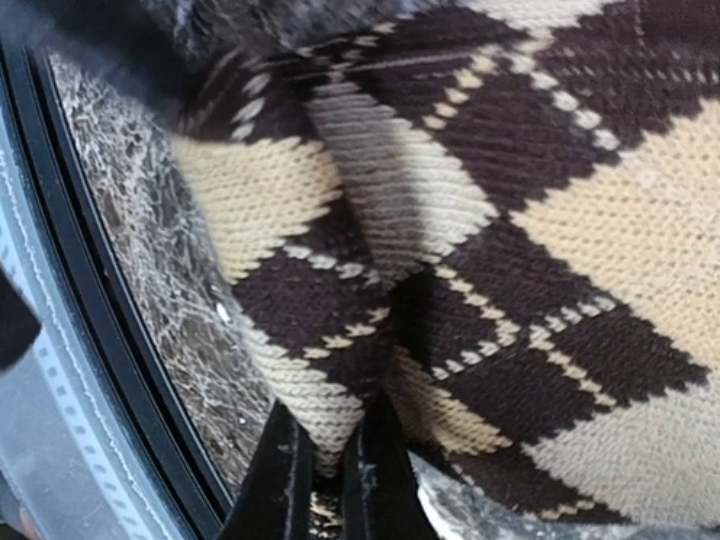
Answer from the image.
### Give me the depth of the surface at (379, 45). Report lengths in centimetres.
7.2 centimetres

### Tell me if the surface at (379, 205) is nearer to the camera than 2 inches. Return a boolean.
false

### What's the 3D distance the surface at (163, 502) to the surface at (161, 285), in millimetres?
114 millimetres

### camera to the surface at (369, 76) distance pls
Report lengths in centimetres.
7.1 centimetres

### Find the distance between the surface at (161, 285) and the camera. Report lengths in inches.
5.5 inches

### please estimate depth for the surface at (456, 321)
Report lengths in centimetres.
7.5 centimetres

